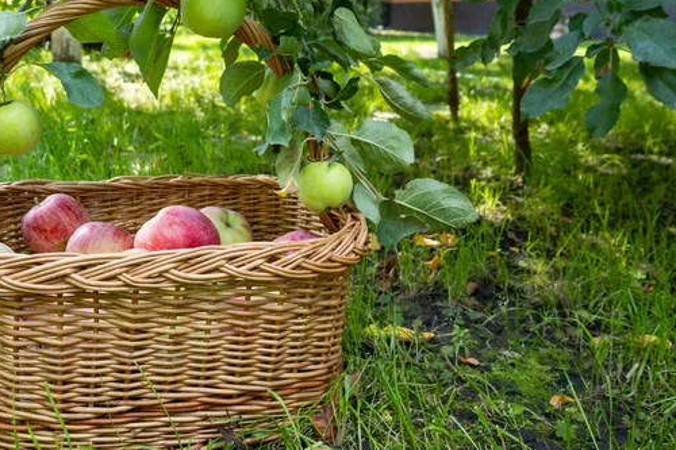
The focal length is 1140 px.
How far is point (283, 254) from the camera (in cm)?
108.2
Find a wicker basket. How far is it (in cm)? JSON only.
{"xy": [119, 311], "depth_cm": 105.5}
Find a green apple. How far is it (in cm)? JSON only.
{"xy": [12, 129], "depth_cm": 108.0}
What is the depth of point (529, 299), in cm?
145.6
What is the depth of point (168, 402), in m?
1.106
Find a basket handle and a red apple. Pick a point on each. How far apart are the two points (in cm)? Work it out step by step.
Basket handle: pixel (25, 42), depth ≈ 108.5 cm
Red apple: pixel (176, 230), depth ≈ 118.7 cm
Difference in the image plane ≈ 22.5 cm
Depth difference = 118.7 - 108.5 = 10.2 cm
Straight-line distance = sqrt(difference in the image plane^2 + depth difference^2) = sqrt(22.5^2 + 10.2^2) = 24.7 cm
